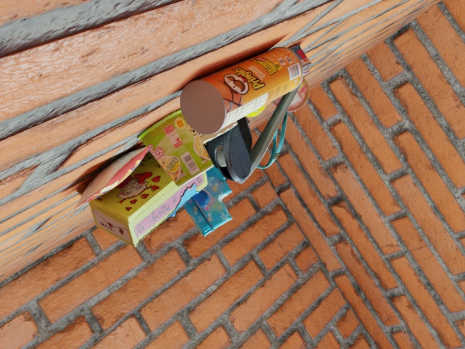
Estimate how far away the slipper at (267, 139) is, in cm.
130.9
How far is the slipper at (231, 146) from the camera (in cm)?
125.9
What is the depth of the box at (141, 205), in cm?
115.6
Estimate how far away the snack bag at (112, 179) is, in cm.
107.0
